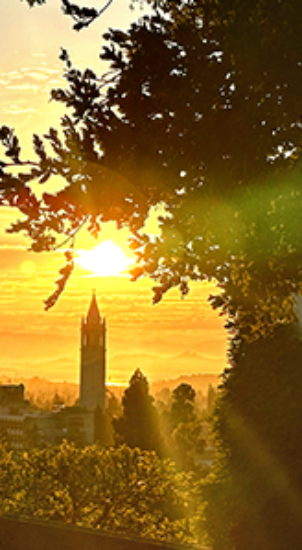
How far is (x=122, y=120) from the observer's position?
7.35 metres

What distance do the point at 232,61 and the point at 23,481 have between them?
642 inches

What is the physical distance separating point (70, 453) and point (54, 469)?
1.94ft

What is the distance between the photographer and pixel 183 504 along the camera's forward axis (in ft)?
73.7

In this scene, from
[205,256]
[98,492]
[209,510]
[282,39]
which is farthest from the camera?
[98,492]

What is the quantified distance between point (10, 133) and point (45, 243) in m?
0.95

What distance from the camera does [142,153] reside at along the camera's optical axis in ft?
23.9

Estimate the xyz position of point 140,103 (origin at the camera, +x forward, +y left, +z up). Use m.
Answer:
(7.35, 0.08, 1.42)

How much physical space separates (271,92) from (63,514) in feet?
50.8

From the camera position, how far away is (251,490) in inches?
680

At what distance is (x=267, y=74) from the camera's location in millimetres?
6835

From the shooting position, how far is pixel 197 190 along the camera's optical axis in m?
7.38

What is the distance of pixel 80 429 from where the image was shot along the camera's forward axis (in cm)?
6885

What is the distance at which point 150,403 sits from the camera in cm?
4729

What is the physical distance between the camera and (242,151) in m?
7.19

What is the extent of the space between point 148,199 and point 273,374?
10.8 meters

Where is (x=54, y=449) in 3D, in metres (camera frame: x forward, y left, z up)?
(24.37, 2.65, -4.79)

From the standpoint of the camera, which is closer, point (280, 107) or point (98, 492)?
point (280, 107)

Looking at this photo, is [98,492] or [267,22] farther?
[98,492]

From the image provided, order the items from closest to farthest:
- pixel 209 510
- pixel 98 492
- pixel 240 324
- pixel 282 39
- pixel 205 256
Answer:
pixel 282 39
pixel 205 256
pixel 240 324
pixel 209 510
pixel 98 492

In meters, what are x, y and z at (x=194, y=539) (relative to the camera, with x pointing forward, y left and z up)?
(18.83, -0.90, -5.55)

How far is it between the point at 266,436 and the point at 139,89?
11.3m
